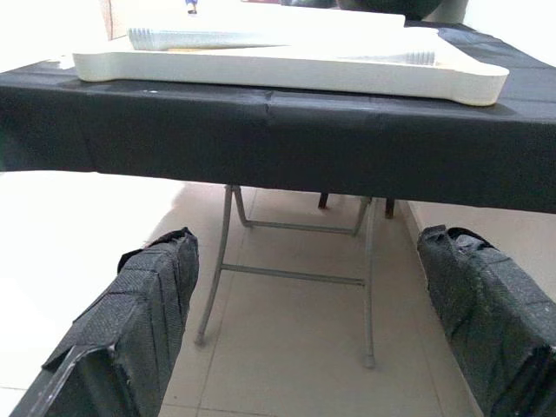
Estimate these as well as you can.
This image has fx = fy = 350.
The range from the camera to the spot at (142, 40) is 0.451 metres.
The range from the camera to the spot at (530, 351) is 0.060 metres.
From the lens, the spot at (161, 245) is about 0.091 metres away.
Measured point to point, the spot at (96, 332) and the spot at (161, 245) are 0.032 metres apart.
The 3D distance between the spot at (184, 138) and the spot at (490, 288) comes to 0.396 metres.
